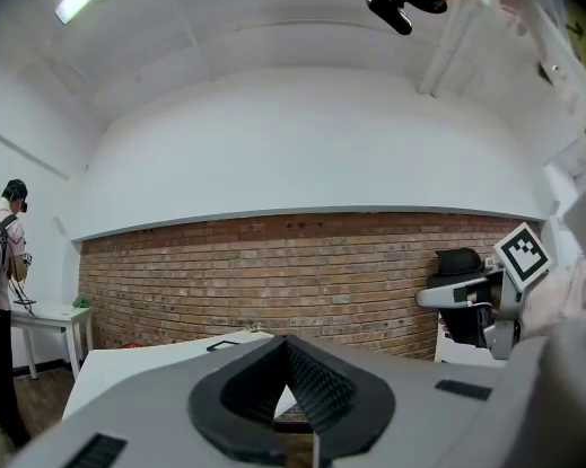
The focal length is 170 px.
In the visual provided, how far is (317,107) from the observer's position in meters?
1.148

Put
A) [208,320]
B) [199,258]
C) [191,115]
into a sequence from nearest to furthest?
[208,320], [199,258], [191,115]

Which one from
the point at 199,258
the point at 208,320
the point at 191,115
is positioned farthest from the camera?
the point at 191,115

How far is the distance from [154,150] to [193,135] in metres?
0.402

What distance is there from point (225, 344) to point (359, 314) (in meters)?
0.736

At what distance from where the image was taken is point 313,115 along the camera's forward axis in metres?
1.122

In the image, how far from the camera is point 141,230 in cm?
109.2

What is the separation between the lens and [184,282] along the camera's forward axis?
3.193 feet

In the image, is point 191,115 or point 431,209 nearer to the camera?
point 431,209

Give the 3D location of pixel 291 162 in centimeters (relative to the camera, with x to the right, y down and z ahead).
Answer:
(-0.4, -43.8, 101.3)

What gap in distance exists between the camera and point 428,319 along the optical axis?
857 mm

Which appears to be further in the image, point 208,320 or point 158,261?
point 158,261

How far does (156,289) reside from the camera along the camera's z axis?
96.2 cm

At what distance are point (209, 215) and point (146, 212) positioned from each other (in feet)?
1.778

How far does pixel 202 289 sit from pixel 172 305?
0.273 metres

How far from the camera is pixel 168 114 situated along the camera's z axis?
1251 millimetres

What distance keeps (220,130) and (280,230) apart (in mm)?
897

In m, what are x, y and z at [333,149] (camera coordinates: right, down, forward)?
(0.263, -0.544, 1.034)

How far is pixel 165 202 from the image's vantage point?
0.983 m

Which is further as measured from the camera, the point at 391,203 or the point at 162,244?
the point at 162,244

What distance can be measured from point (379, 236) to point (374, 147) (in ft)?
1.955

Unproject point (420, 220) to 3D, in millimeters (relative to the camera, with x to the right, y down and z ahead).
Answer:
(879, -105, 1038)

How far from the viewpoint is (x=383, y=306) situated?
0.900 metres
